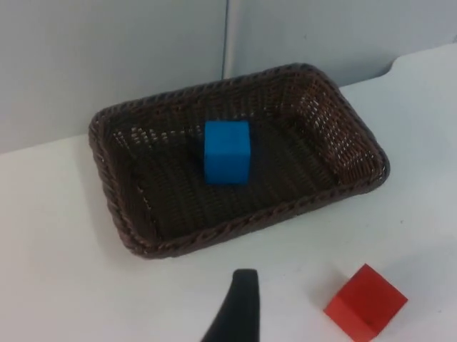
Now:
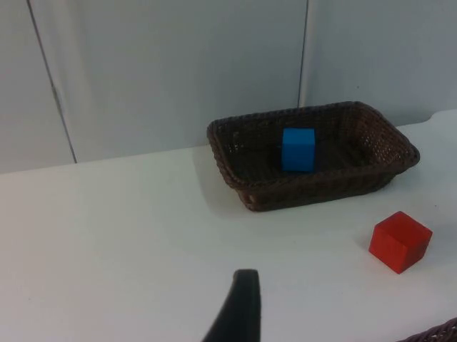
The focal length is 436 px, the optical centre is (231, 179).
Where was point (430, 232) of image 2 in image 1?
[404, 299]
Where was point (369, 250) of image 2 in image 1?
[325, 311]
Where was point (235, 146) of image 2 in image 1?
[137, 142]
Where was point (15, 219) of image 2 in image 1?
out of view
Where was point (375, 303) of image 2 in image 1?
out of view
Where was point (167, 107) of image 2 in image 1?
[20, 93]
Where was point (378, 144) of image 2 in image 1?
[332, 134]
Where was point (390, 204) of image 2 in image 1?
[346, 224]
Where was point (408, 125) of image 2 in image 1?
[365, 81]
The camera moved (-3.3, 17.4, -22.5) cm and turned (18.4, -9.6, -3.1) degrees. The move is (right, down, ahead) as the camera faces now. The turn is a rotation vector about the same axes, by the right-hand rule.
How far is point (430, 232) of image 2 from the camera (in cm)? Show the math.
Same point in image 1: (404, 299)
Lens distortion: small
Corrected for the turn = (404, 299) rotated by (-18.4, 9.6, 3.1) degrees = (523, 508)
Shift in y = 508 − 232 = 276 px
Pixels from centre = 508 − 179 = 329 px
Depth = (focal length × move down − pixels from centre × move ahead) / shift = (436 × 17.4 − 329 × (-22.5)) / 276 = (7586.4 − (-7402.5)) / 276 = 14988.9 / 276 = 54.3 cm
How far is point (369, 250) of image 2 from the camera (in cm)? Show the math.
Same point in image 1: (325, 311)
Lens distortion: small
Corrected for the turn = (325, 311) rotated by (-18.4, 9.6, 3.1) degrees = (417, 510)
Shift in y = 510 − 250 = 260 px
Pixels from centre = 510 − 179 = 331 px
Depth = (focal length × move down − pixels from centre × move ahead) / shift = (436 × 17.4 − 331 × (-22.5)) / 260 = (7586.4 − (-7447.5)) / 260 = 15033.9 / 260 = 57.8 cm
